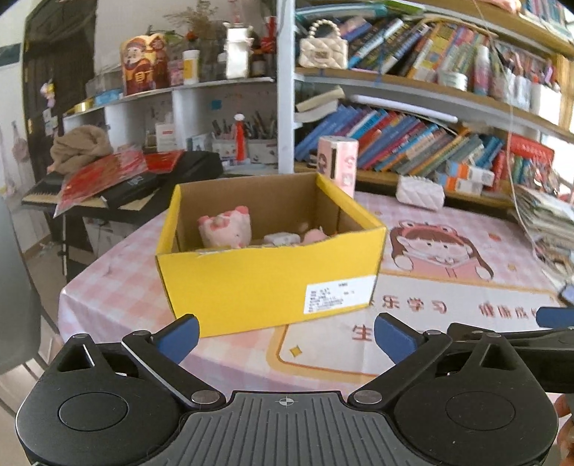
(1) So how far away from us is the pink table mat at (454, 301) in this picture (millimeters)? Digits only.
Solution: 345
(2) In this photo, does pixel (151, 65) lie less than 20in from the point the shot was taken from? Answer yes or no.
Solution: no
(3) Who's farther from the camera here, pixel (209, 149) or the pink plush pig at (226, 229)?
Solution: pixel (209, 149)
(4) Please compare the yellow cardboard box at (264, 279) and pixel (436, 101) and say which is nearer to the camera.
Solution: yellow cardboard box at (264, 279)
